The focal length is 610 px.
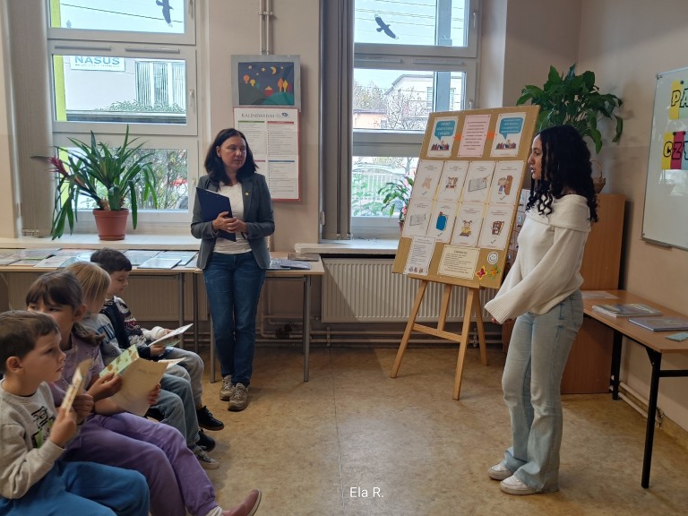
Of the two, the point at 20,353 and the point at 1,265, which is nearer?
the point at 20,353

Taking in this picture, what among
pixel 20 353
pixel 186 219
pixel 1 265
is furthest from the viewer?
pixel 186 219

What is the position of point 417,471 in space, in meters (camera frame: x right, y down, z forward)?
(0.33, 0.96, 2.71)

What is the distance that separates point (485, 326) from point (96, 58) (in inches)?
134

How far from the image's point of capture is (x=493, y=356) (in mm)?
4340

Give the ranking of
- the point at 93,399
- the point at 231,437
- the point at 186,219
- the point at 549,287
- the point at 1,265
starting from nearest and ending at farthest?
the point at 93,399, the point at 549,287, the point at 231,437, the point at 1,265, the point at 186,219

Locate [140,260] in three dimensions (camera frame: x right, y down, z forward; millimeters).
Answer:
(-1239, 14, 3758)

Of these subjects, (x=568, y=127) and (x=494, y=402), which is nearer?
(x=568, y=127)

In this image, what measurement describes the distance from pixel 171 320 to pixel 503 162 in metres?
2.56

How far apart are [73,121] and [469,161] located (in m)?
2.85

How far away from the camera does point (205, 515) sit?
207cm

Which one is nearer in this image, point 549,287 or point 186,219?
point 549,287

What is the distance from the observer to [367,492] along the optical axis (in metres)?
2.54

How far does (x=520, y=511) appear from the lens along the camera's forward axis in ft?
7.86

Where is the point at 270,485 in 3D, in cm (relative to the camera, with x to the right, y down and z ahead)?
(-31, 96, 257)

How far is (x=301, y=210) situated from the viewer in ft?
14.3

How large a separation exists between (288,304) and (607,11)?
2.92m

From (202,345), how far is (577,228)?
2.95m

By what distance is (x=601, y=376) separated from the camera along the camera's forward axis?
3.67 metres

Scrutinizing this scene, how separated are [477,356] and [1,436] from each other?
11.0ft

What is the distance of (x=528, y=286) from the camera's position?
7.67 feet

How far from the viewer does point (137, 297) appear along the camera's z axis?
4.35 metres

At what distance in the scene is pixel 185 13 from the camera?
4.39 meters
